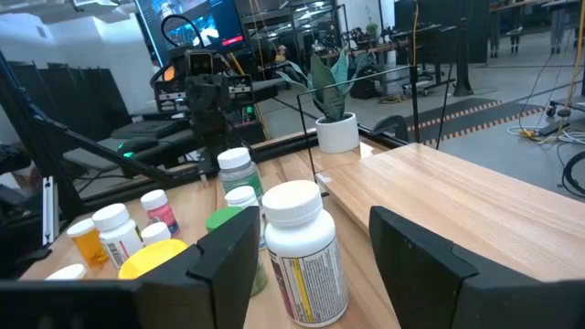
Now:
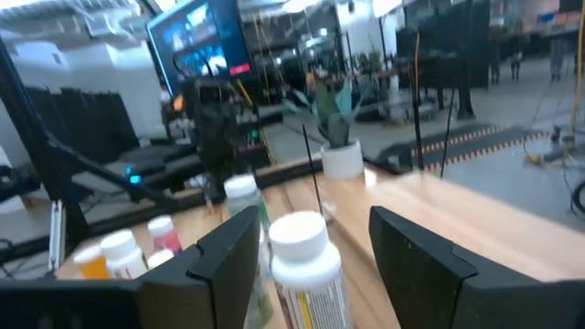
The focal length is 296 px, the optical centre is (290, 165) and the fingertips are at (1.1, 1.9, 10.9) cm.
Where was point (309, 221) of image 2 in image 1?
[303, 189]
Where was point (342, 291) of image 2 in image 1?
[336, 258]
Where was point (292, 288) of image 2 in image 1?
[286, 255]
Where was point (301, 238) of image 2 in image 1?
[294, 205]
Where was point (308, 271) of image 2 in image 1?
[302, 238]
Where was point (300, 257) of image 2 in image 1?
[294, 224]
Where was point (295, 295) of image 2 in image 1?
[289, 262]
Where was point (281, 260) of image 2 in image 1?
[274, 227]
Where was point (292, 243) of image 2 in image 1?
[285, 209]
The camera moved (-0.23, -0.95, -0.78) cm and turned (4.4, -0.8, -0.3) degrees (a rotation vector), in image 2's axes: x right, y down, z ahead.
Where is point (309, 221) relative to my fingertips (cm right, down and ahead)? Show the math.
Match in image 1: (303, 189)
Lens distortion: small
Without the rotation = (303, 189) rotated by (-4.4, 0.8, 0.3) degrees = (307, 212)
Disparity in y = 212 − 221 = -9 px, too small to triangulate
Depth by eye ≈ 26.4 cm
Right of the camera = (x − centre x) × depth ÷ focal length = (309 − 290) × 26.4 ÷ 296 = 1.7 cm
Down from the camera = (y − centre y) × depth ÷ focal length = (221 − 165) × 26.4 ÷ 296 = 5.0 cm
Offset = (right, down, depth) − fingertips = (1.7, 5.0, 26.4) − (1.1, 1.9, 10.9) = (0.6, 3.1, 15.5) cm
Between the fingers? no
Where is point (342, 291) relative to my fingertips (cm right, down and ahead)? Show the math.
Match in image 1: (336, 258)
Lens distortion: small
Without the rotation = (336, 258) rotated by (-4.4, 0.8, 0.3) degrees = (341, 284)
Disparity in y = 284 − 291 = -7 px, too small to triangulate
Depth by eye ≈ 26.3 cm
Right of the camera = (x − centre x) × depth ÷ focal length = (342 − 290) × 26.3 ÷ 296 = 4.6 cm
Down from the camera = (y − centre y) × depth ÷ focal length = (291 − 165) × 26.3 ÷ 296 = 11.2 cm
Offset = (right, down, depth) − fingertips = (4.6, 11.2, 26.3) − (1.1, 1.9, 10.9) = (3.5, 9.3, 15.4) cm
Between the fingers? no
